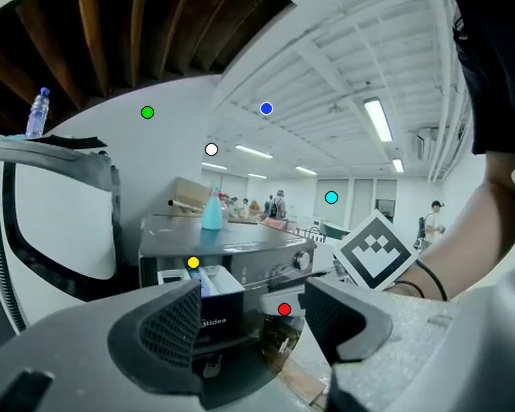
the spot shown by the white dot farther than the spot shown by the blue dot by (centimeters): 189
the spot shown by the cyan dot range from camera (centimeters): 532
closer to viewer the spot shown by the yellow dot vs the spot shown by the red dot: spot shown by the red dot
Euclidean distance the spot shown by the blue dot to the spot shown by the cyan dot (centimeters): 411
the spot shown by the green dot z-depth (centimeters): 122
